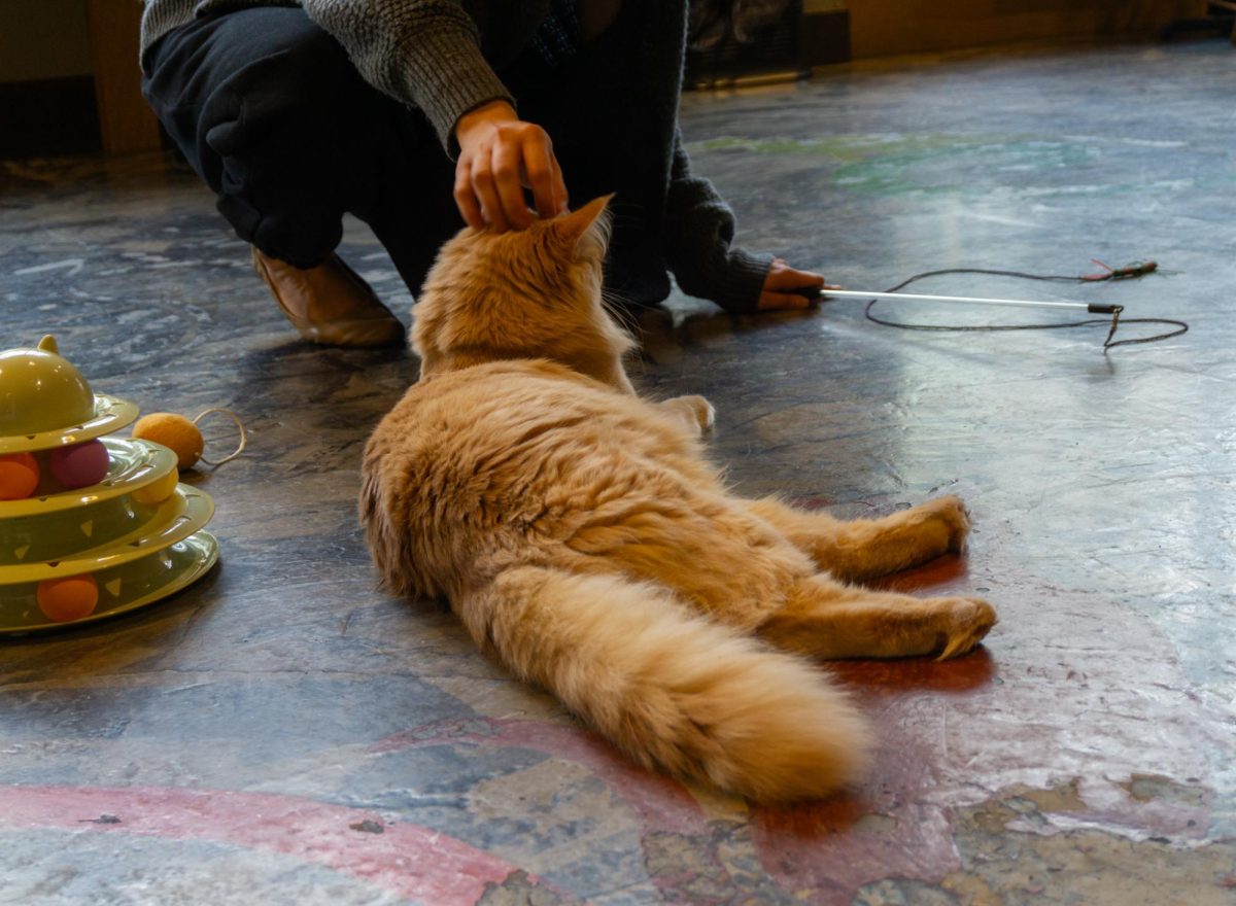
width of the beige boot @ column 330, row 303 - 0.1 m
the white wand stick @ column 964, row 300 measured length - 0.4 m
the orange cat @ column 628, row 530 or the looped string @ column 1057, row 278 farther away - the looped string
